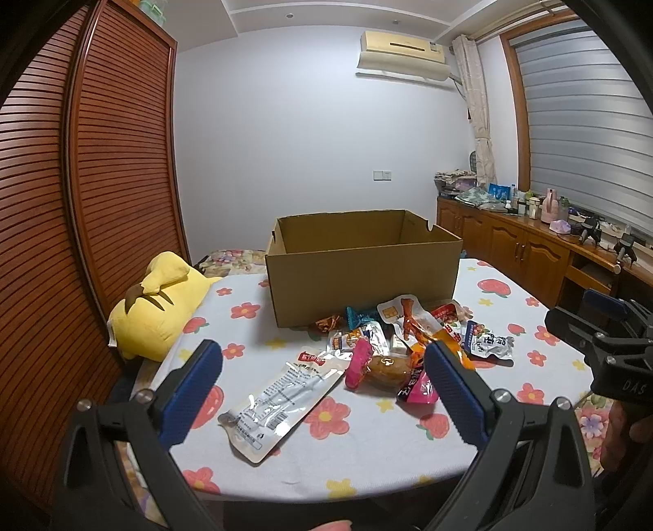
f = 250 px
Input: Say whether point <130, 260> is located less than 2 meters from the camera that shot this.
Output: yep
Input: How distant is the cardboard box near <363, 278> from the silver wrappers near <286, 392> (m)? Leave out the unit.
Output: 0.20
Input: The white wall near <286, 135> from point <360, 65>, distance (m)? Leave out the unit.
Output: 0.95
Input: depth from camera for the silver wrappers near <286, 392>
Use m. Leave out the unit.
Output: 0.25
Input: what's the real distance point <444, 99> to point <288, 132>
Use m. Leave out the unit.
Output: 1.61
